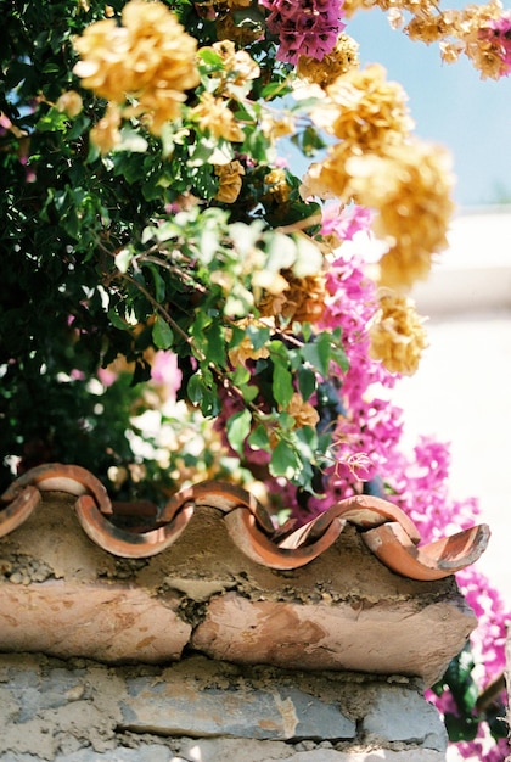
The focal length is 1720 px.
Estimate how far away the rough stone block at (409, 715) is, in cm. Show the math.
Endpoints: (361, 724), (443, 724)
Actual size ≈ 11.4 cm
Size in the image = 443 - 361 = 82 px
Depth = focal length × actual size / size in the image = 1720 × 11.4 / 82 = 239.1 cm
